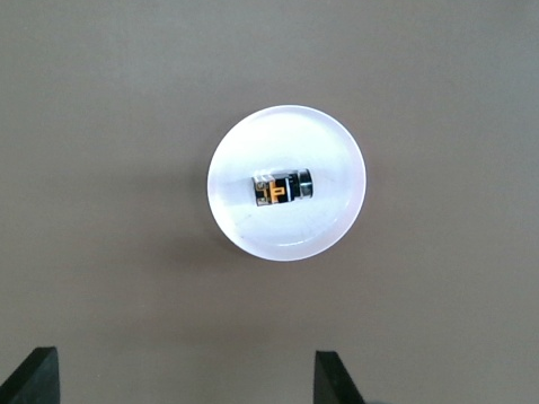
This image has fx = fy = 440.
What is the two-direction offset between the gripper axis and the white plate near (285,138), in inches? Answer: The gripper should go 3.6 in to the right and 3.7 in up.
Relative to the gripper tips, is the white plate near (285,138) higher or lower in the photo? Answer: In the photo, the white plate near (285,138) appears higher than the gripper tips.
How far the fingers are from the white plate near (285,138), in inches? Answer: 14.9 in in a straight line.
